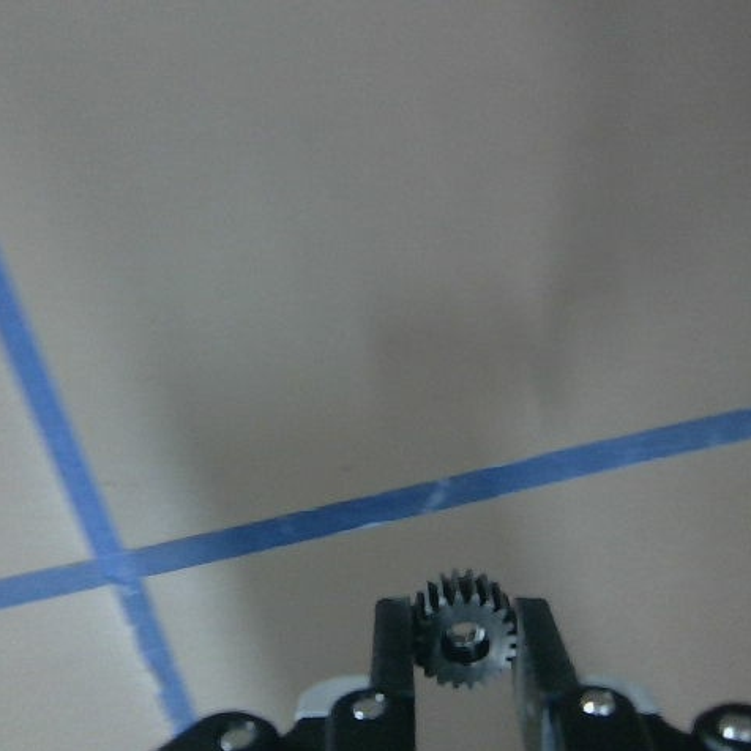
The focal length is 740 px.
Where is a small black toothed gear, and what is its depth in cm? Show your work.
Location: (466, 619)
Endpoints: (463, 573), (463, 683)
Apparent size = 683 − 573 = 110 px
Real size ≈ 2.3 cm
Distance from the camera = focal length × real size / apparent size = 740 × 2.3 / 110 = 15.5 cm
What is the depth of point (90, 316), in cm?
20.7
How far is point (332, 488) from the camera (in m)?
0.222
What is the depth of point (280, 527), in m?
0.227
